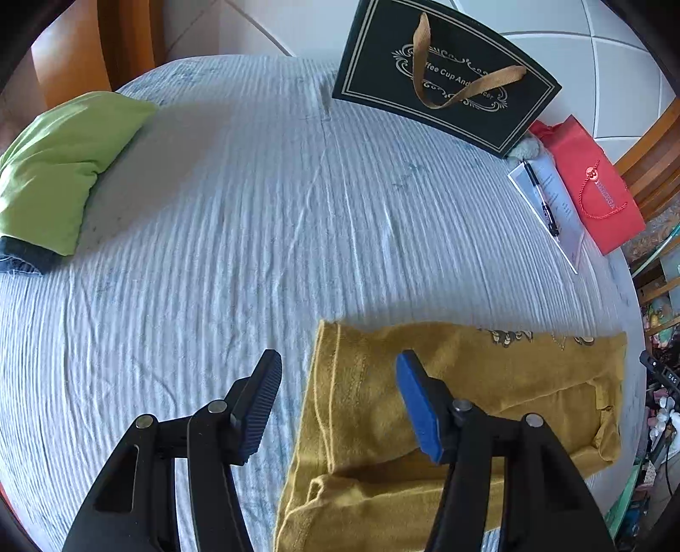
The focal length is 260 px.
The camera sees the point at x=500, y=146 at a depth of 30.6 centimeters.
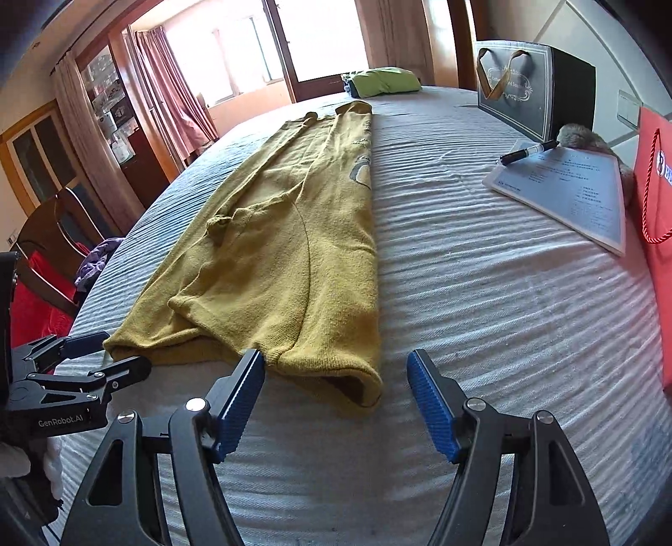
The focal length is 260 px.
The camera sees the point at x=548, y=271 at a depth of 13.5 centimeters.
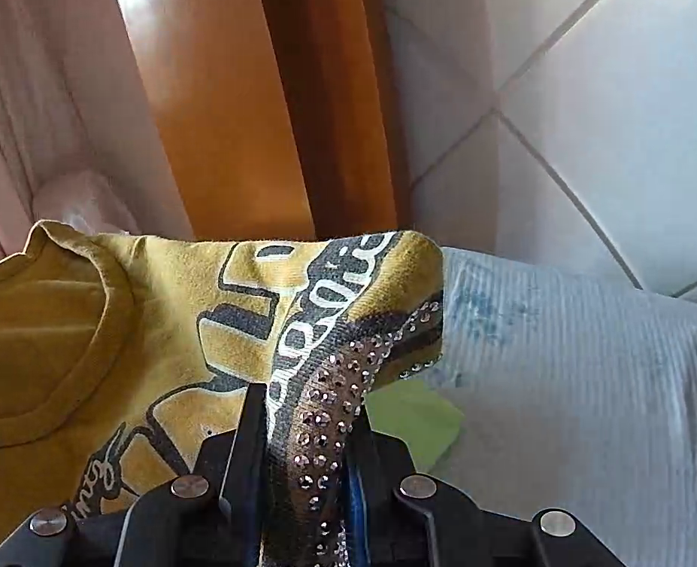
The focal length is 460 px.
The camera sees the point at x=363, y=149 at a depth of 65.2 centimeters.
